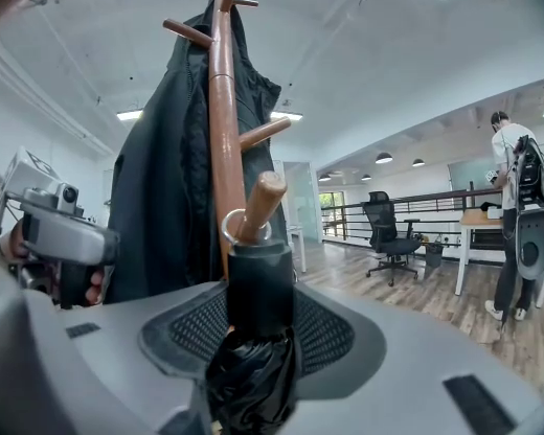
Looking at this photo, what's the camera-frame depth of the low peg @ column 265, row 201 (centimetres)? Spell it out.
Ten centimetres.
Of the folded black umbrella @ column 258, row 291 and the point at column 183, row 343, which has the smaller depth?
The point at column 183, row 343.
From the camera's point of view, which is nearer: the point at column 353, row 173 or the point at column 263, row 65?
The point at column 263, row 65.
